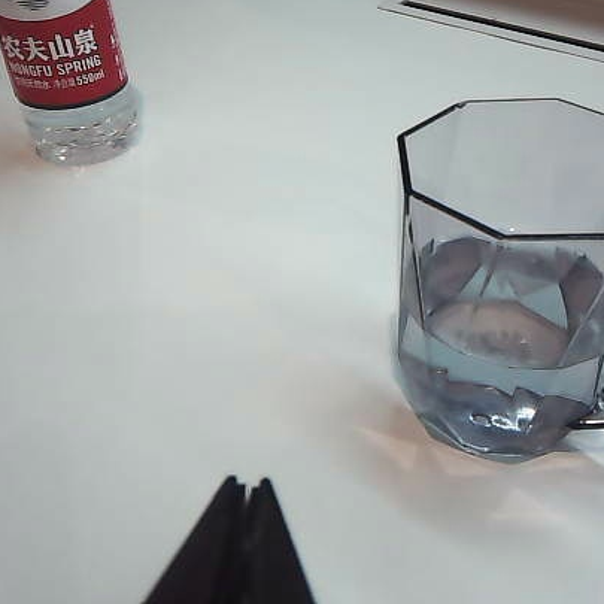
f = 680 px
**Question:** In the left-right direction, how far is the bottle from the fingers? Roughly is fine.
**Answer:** left: 13 cm

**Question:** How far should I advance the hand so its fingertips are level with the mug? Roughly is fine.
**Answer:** approximately 9 cm

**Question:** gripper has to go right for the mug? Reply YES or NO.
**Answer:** YES

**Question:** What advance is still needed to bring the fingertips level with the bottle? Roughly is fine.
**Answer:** approximately 29 cm

